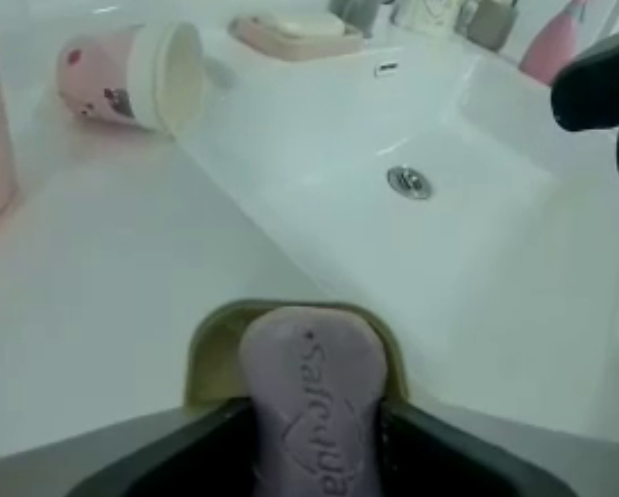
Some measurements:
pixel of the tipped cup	(x=134, y=76)
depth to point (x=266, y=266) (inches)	6.6
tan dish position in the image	(x=214, y=361)
